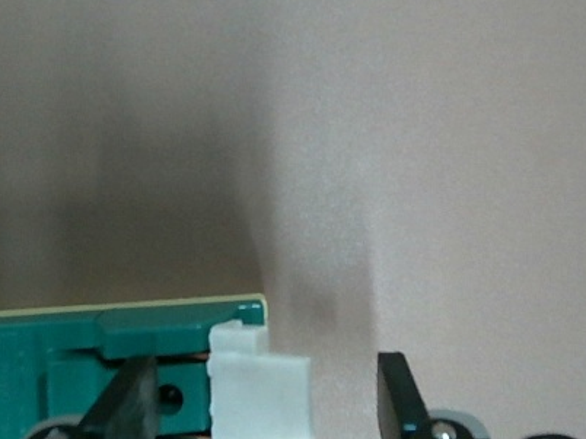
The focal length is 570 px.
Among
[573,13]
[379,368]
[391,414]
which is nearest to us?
[391,414]

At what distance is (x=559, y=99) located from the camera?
219mm

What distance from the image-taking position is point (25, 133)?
0.653ft

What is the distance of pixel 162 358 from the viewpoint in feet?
0.537

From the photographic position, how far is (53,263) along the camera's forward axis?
20.0 cm

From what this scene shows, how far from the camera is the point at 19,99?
0.199 meters

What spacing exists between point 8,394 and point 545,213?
197 millimetres

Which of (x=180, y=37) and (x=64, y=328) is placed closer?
(x=64, y=328)

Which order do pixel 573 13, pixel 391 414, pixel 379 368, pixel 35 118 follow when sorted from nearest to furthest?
pixel 391 414
pixel 379 368
pixel 35 118
pixel 573 13

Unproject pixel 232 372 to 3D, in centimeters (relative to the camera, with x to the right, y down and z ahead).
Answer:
(-1.6, 4.1, 15.3)

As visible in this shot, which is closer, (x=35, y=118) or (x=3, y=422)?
(x=3, y=422)

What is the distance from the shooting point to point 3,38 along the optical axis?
0.198 m

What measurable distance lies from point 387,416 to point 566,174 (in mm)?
131

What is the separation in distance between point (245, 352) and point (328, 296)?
0.063m

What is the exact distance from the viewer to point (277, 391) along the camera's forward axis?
0.500 feet

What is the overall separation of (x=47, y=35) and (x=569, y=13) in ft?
0.661

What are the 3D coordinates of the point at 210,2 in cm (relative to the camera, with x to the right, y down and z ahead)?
(-3.1, -8.1, 20.5)

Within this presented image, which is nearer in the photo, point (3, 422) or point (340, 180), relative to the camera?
point (3, 422)

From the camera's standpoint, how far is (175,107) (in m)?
0.204

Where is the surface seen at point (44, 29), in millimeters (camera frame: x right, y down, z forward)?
(-89, -68, 199)

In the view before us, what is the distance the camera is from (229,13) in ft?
0.676

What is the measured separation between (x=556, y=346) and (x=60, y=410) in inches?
7.01
